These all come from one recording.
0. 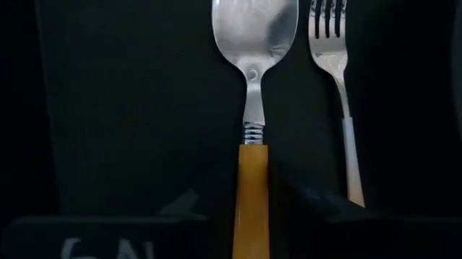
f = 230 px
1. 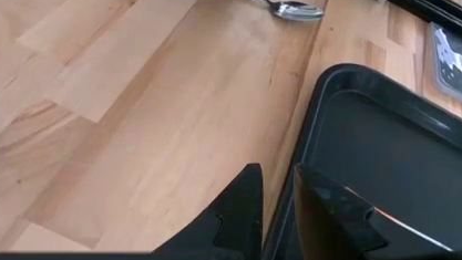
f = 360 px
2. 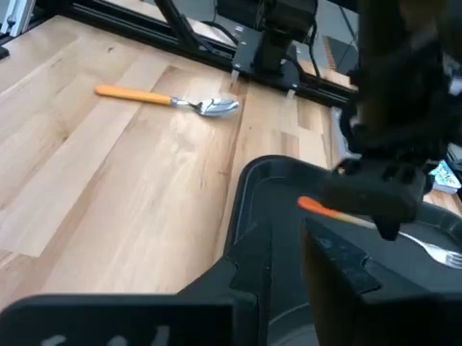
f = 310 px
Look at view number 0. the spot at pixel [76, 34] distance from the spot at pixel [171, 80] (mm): 48
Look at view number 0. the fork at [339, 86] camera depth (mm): 120
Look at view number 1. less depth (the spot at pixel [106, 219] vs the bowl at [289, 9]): spot at pixel [106, 219]
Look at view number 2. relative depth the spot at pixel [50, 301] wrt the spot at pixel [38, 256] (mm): -226
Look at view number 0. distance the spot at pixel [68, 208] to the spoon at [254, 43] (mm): 115
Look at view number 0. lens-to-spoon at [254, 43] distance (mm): 115
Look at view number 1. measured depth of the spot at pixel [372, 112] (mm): 377
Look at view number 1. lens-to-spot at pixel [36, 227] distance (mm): 221
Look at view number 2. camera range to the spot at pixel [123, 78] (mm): 471
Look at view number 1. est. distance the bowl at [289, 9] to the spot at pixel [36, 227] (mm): 343
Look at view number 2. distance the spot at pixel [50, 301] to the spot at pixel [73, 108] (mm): 411
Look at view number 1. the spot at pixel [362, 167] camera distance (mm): 328
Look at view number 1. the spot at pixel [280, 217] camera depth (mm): 254
